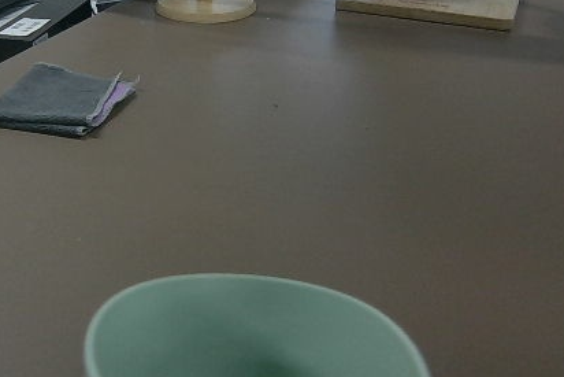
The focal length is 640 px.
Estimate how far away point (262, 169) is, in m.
0.529
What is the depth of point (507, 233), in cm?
44.6
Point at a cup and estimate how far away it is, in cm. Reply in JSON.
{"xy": [188, 353], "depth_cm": 17.4}
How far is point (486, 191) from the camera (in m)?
0.493
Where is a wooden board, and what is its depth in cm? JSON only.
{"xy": [486, 2], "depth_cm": 88.8}
